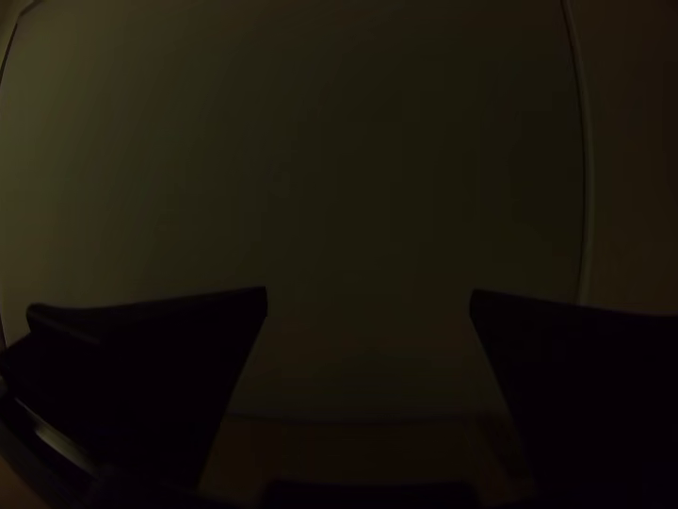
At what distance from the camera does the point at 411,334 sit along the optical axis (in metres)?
0.60

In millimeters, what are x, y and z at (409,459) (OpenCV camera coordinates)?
(112, 369, 482)

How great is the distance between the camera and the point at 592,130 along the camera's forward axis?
51.8 cm

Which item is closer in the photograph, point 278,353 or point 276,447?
point 276,447

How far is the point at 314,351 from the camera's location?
607mm

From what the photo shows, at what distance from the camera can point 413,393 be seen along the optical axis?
2.028 ft

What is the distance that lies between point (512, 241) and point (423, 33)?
0.46 metres

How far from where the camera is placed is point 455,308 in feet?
1.94

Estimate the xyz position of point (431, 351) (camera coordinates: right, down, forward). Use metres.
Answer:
(0.179, 0.195, 0.605)

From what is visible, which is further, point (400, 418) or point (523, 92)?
point (400, 418)

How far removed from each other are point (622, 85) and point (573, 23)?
20.3 centimetres

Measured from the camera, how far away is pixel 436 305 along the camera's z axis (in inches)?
23.29

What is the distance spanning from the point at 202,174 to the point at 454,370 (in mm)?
631

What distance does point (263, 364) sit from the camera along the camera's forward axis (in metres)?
0.61

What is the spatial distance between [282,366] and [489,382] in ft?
1.43

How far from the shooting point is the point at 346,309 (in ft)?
1.95

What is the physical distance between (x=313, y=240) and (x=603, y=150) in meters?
0.66

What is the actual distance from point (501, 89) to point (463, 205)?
0.26 meters

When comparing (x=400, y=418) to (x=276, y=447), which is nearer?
(x=276, y=447)

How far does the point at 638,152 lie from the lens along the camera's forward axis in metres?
0.45

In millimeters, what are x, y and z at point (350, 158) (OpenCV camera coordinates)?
(20, -169, 555)
